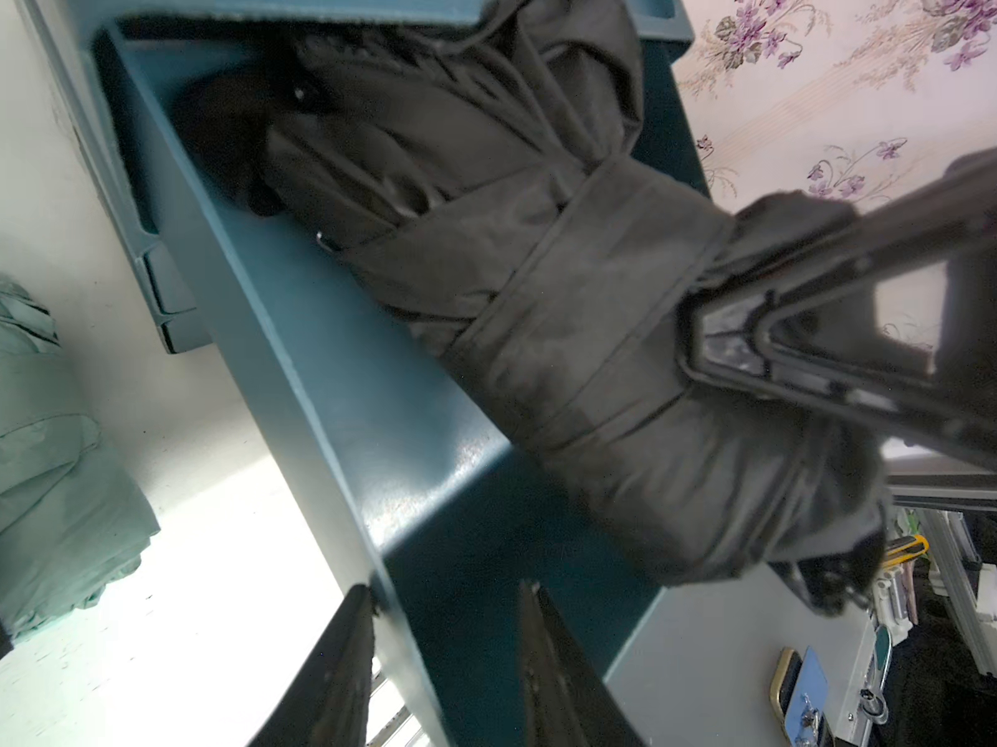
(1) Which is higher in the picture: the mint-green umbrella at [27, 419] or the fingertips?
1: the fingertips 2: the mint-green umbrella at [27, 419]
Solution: 2
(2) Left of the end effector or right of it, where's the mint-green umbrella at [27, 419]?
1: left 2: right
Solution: 1
